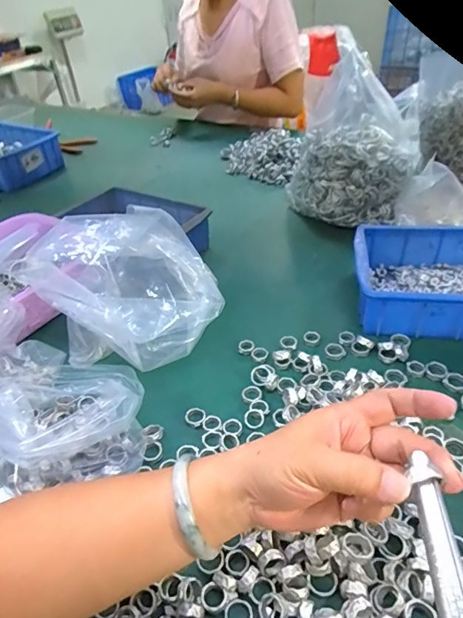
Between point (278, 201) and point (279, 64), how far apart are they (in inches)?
18.40

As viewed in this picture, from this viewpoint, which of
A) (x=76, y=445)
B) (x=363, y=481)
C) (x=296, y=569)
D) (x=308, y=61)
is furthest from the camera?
(x=308, y=61)

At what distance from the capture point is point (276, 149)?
98.6 centimetres

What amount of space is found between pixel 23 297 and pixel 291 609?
453 mm

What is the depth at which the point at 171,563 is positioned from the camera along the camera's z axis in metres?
0.270

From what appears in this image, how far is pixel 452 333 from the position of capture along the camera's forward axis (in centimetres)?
53.4

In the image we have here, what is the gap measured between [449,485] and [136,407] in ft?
0.980

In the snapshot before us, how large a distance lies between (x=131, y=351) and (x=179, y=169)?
69.1cm

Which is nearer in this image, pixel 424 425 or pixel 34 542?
pixel 34 542

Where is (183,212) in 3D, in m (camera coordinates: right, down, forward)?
(-0.085, -0.169, 0.765)

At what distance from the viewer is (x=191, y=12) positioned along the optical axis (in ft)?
4.138

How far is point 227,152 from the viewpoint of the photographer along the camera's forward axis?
42.32 inches

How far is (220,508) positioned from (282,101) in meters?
1.184

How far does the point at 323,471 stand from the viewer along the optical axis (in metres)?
0.233

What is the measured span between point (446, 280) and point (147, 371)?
1.369 feet

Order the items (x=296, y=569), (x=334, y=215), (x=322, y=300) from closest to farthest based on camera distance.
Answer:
(x=296, y=569) → (x=322, y=300) → (x=334, y=215)

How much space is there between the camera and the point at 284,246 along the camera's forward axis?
0.759 metres

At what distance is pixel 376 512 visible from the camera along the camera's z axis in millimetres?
246

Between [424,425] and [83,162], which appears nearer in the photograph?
[424,425]

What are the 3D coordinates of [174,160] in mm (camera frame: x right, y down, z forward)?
(-146, -376, 1121)

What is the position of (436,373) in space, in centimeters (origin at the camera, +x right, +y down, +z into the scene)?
(23.4, 7.4, 49.4)

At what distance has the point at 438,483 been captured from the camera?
229 millimetres
